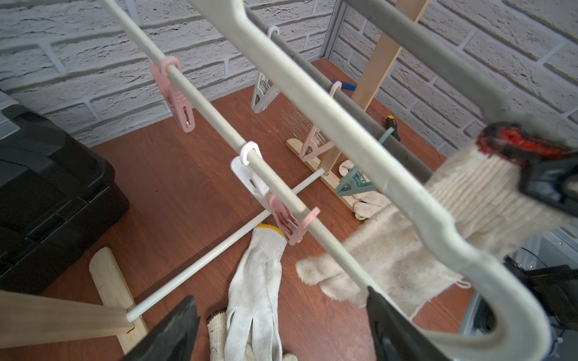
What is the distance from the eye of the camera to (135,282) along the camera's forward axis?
31.5cm

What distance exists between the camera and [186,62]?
1.490 feet

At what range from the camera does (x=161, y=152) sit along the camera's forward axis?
1.405 feet

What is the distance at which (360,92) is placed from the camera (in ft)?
0.99

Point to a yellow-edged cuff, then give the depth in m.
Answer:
(268,235), 0.372 m

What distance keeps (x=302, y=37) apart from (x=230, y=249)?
0.64 metres

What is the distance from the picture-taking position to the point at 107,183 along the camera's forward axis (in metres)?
0.28

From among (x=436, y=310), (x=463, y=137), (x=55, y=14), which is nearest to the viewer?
(x=55, y=14)

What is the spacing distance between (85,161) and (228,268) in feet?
0.80

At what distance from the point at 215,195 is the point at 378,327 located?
37.0 cm

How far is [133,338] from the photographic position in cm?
27.7

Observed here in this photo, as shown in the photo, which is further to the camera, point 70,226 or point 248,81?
point 248,81

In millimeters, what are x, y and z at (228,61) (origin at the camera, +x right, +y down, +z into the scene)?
(-145, -302, 525)

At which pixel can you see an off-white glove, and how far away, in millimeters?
(469,200), 110 millimeters

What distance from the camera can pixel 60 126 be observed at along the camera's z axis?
1.228ft

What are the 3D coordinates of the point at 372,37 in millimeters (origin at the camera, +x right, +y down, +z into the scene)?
(282, -448, 649)

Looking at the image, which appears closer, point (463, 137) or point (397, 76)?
point (463, 137)

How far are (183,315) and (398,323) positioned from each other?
0.266 ft

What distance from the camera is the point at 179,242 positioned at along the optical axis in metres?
0.35

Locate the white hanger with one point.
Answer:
[343, 131]
